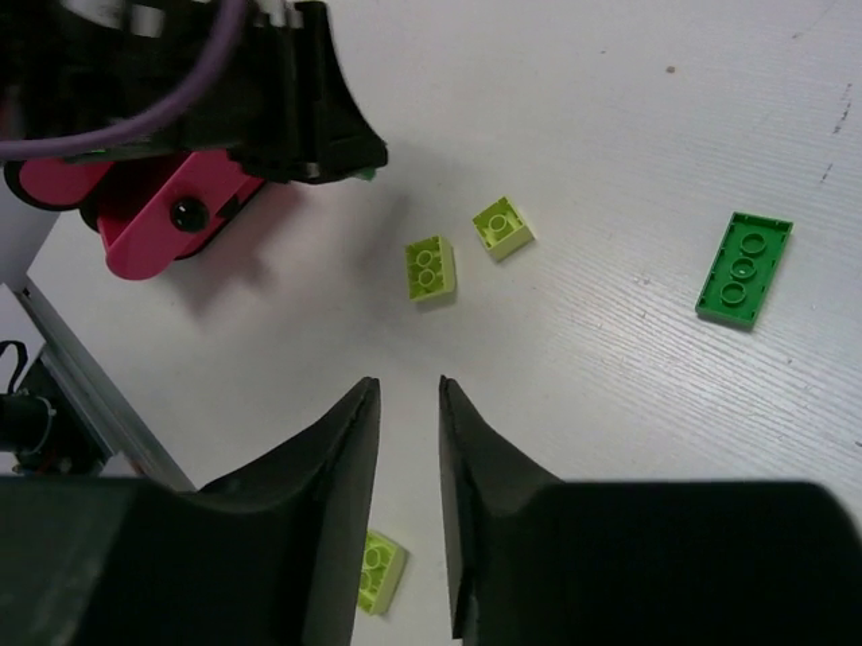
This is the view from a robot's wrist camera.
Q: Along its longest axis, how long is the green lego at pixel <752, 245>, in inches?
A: My estimate is 2.6 inches.
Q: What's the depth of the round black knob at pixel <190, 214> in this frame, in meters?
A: 0.425 meters or so.
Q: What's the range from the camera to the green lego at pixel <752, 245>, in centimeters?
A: It's 30.8 centimeters away.
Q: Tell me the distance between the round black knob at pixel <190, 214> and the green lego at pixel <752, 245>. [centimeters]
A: Approximately 40.4 centimeters.
